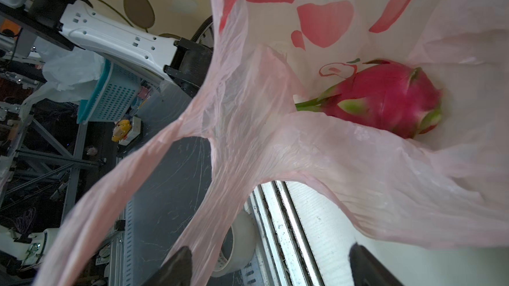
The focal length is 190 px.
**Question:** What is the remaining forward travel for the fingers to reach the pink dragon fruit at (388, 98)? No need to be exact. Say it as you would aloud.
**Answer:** fifteen centimetres

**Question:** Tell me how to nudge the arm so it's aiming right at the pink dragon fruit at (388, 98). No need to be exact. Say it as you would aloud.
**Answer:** right by thirteen centimetres and up by four centimetres

